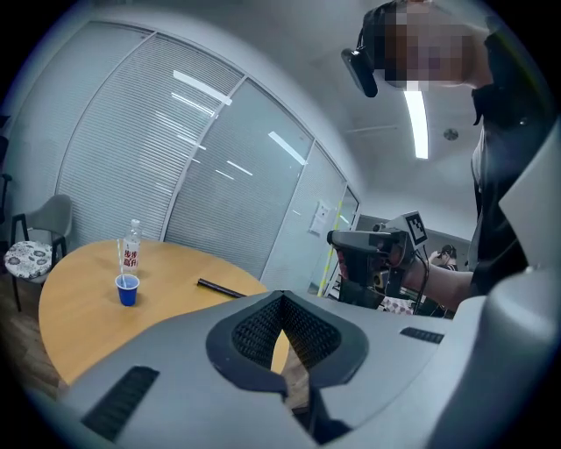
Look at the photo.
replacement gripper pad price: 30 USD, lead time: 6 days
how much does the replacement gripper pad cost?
The replacement gripper pad costs 30 USD.
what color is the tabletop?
The tabletop is a light orange-yellow wood tone.
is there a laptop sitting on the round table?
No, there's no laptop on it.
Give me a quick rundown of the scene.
It's an indoor room with a round table holding a few small items, next to glass partitions with blinds. A person stands on the right with a handheld device, and gripper jaws show at the bottom of the frame. There's also a chair off to the left.
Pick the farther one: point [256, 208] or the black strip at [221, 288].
Point [256, 208].
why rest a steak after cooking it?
Resting lets the juices redistribute so less runs out when you cut it.
